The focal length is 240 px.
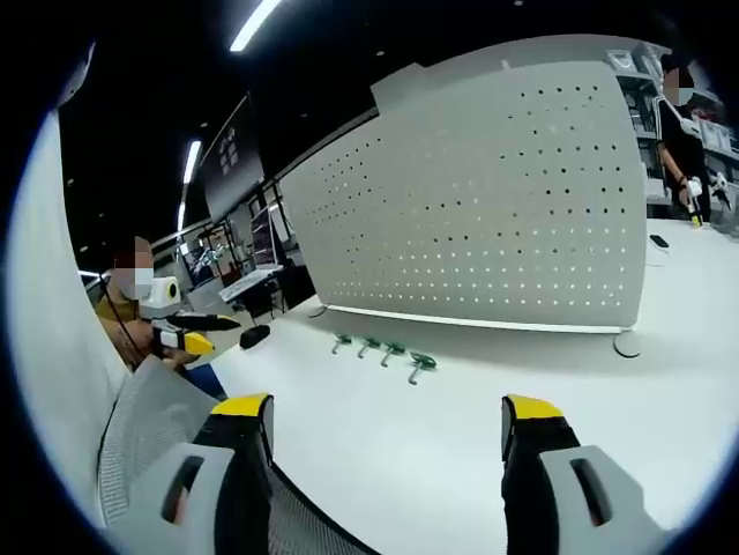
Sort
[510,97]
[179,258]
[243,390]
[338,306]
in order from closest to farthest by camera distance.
[510,97]
[243,390]
[338,306]
[179,258]

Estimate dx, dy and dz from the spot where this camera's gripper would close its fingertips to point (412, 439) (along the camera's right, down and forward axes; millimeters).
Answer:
(20, 114, 98)

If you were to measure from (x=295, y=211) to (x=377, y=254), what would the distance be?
0.27m

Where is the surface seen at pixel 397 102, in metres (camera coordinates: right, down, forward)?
(0.167, -2.212, 2.367)

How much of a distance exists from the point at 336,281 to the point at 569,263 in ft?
1.61

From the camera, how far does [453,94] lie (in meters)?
0.24

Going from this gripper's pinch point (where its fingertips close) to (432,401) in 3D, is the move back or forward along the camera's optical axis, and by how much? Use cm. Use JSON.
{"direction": "forward", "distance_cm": 14.4}

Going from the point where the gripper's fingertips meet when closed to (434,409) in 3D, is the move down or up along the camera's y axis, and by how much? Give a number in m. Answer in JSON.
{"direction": "down", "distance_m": 0.093}

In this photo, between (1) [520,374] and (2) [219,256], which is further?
(2) [219,256]

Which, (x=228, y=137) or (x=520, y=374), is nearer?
(x=520, y=374)

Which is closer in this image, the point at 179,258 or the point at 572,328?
the point at 572,328

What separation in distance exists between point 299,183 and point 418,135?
1.053 feet

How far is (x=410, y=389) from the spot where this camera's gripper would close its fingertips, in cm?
19.7

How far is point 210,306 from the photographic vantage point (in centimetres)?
348.7

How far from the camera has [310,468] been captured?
210mm

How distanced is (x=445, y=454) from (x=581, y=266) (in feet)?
0.93

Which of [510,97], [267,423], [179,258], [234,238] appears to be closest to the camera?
[267,423]

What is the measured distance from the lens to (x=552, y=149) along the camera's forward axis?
208mm

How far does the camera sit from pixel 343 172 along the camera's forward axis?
1.383 feet

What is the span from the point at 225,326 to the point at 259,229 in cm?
71.3

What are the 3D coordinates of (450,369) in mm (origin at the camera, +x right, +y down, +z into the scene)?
(93, 118, 316)

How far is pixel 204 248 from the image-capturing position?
4106mm

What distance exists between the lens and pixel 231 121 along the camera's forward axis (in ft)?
2.06

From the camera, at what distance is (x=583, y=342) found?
253 mm

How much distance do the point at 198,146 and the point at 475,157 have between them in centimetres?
363.0

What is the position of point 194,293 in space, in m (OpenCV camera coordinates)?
(-3.287, 0.151, 3.304)

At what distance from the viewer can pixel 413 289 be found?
0.45m
